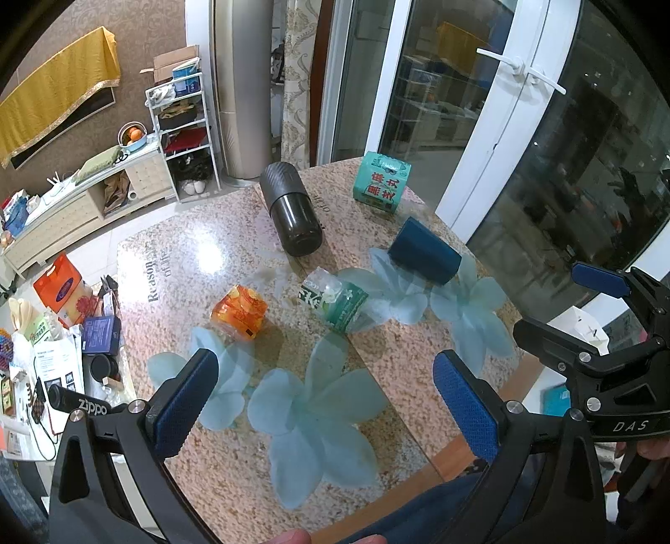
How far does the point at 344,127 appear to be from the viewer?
1581 millimetres

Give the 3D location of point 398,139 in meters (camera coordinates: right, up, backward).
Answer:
(0.599, 1.207, -1.940)

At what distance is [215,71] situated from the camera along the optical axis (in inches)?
39.22

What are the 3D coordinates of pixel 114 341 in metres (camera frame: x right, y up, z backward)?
(-0.624, -0.183, -0.534)

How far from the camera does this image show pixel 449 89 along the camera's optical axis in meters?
1.699

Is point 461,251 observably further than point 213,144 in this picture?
No

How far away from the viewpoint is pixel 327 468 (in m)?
0.259

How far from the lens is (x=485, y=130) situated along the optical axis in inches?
22.54

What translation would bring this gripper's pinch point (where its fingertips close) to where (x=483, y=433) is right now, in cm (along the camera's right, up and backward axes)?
(5.1, -1.7, 6.8)

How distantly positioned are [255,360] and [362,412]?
159mm

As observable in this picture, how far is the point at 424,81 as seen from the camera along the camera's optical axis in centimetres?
147.0

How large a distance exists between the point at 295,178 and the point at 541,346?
42.5cm

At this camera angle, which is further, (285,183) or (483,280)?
(483,280)

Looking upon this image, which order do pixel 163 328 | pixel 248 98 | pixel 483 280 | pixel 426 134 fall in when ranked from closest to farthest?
1. pixel 163 328
2. pixel 483 280
3. pixel 248 98
4. pixel 426 134

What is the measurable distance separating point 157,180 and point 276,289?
154.5 centimetres

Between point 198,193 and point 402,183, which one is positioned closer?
point 402,183

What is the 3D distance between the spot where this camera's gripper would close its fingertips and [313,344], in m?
0.227

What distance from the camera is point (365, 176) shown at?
0.446 meters

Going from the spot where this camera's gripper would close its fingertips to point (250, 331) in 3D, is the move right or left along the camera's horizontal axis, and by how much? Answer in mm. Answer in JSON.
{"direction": "left", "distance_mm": 97}

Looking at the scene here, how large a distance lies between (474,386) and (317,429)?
267 mm

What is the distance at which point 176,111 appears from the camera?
1028 millimetres

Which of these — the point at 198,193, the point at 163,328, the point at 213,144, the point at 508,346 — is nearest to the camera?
the point at 163,328

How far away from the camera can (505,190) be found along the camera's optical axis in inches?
25.03

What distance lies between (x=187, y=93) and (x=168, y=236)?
1.165 meters

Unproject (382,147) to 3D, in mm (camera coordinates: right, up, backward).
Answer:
(252, 627, -1097)

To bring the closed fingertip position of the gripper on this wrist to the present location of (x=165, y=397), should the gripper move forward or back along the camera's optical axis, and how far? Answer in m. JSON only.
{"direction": "back", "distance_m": 0.061}

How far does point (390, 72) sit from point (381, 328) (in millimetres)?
1023
